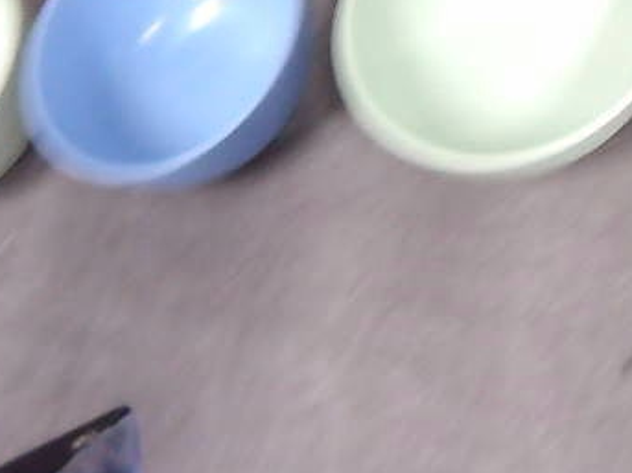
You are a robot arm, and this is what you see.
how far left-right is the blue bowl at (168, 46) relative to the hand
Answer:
134 mm left
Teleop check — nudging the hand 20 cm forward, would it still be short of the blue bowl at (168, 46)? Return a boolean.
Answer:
true
